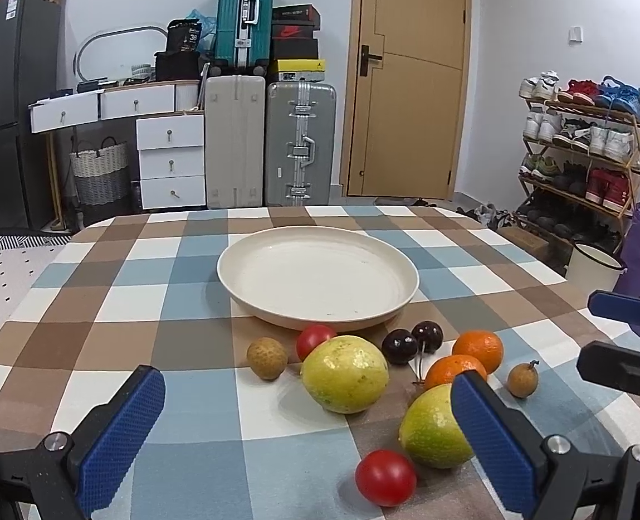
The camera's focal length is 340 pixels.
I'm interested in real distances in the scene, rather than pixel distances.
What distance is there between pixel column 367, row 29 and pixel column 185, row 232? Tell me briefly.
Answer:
Close to 2.59 m.
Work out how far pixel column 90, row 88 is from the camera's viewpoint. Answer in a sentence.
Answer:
I'd say 1.65 m.
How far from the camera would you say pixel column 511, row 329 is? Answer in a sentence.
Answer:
I'd estimate 0.36 m.
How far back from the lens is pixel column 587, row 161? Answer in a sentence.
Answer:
I'd say 1.48 m.
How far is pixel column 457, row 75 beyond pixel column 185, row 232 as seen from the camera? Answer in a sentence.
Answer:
My estimate is 2.05 m.
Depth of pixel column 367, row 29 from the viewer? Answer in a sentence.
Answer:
It's 2.30 m away.
